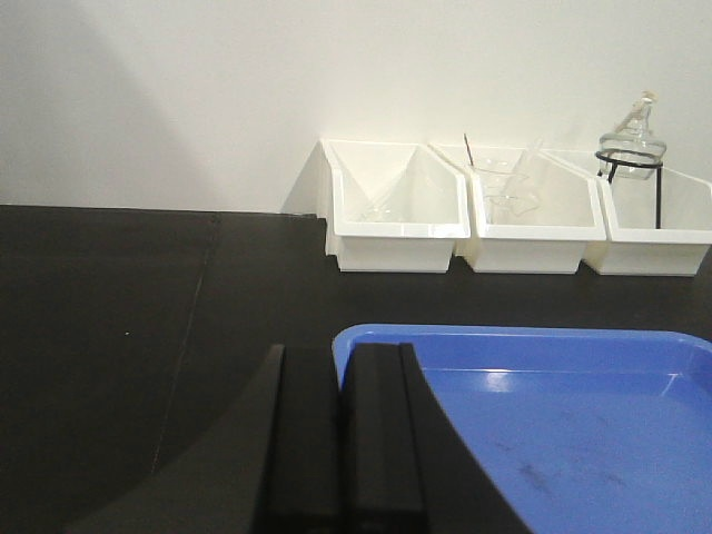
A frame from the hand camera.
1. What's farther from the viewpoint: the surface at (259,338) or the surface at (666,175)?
surface at (666,175)
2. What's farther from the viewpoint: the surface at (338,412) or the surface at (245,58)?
surface at (245,58)
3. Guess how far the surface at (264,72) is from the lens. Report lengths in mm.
737
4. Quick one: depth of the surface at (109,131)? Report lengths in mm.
731
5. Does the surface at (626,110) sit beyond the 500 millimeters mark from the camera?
yes
